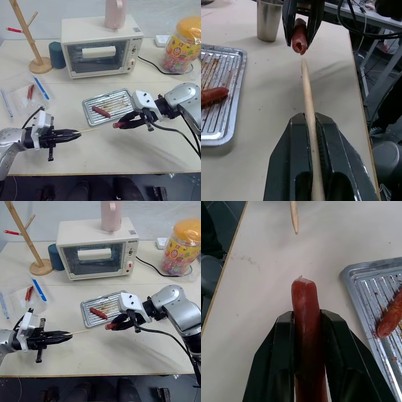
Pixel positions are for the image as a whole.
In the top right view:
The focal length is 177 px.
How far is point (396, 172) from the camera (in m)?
0.351
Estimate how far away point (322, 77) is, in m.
0.342
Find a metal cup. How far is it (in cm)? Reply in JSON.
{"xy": [269, 20], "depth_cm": 38.3}
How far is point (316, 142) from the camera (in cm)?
7.7
